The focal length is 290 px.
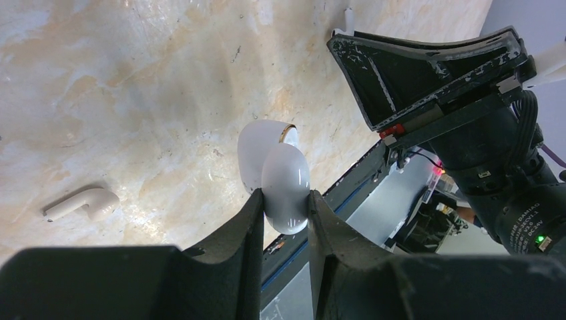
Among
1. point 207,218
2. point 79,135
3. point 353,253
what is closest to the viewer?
point 353,253

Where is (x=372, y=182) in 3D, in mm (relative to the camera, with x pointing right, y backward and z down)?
(145, -495, 38)

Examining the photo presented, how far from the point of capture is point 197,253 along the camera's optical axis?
0.229 ft

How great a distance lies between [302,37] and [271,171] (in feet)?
0.429

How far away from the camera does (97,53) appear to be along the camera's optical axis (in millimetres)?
126

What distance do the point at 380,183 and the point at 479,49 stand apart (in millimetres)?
390

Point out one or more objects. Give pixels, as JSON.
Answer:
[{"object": "case", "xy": [267, 150]}]

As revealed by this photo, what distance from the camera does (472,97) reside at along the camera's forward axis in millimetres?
189

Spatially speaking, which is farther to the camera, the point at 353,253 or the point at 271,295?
the point at 271,295

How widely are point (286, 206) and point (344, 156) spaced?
256 mm

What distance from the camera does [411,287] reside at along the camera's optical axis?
0.116ft

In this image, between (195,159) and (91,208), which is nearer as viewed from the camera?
(91,208)

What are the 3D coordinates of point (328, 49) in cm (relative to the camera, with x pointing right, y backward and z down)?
(3.4, -24.4, -9.4)

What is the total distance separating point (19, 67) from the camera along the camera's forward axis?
0.110m

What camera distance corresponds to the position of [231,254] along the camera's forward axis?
0.227 feet

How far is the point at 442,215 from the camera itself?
228.16 inches

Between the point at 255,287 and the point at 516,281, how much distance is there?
7.5 cm

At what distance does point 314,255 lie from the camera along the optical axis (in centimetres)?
11.2
